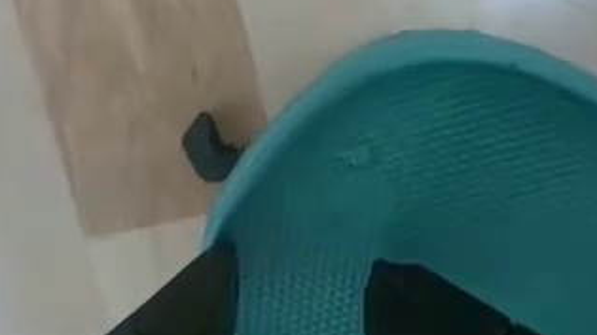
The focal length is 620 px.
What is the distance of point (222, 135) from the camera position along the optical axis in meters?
0.12

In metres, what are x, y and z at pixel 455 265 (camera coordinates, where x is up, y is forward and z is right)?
(-0.018, 0.116, 0.028)

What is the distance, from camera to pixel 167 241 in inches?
5.06

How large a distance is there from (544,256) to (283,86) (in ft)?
0.19

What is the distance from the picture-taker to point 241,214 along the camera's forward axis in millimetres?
113

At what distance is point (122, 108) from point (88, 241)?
0.03 metres

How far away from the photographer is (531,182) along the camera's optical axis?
112 millimetres

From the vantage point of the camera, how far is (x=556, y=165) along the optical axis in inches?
4.39

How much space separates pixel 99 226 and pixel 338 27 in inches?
2.54

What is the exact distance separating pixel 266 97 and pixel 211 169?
0.02 meters

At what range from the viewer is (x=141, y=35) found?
0.12 metres

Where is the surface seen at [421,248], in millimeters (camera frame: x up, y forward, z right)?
(-15, 115, 22)

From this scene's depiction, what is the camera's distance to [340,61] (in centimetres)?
11.6

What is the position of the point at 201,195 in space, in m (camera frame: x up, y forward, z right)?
(-0.006, 0.126, -0.020)

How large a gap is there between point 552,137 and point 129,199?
0.268ft

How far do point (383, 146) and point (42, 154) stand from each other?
0.07m

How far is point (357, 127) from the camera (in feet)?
0.36

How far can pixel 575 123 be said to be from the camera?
110 millimetres
